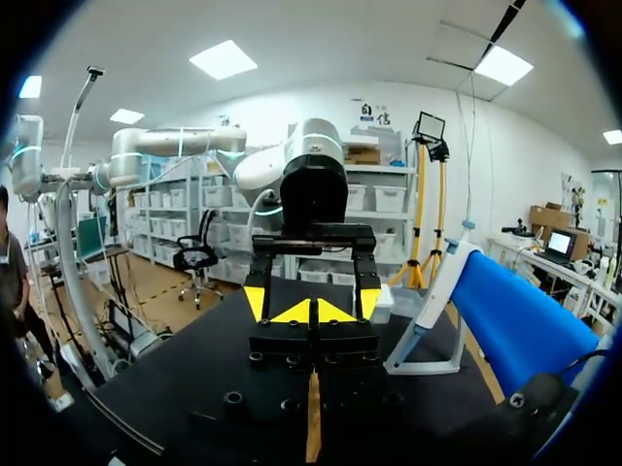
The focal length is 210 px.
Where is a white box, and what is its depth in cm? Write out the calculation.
Position in the image: (390, 196)
Endpoints: (390, 186), (390, 212)
Span in pixels = 212 - 186 = 26 px
True span ≈ 22.7 cm
Depth = focal length * true span / span in pixels = 210 * 22.7 / 26 = 183.3 cm
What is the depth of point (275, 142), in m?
2.42
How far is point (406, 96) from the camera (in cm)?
199.3
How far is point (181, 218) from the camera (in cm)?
241.4
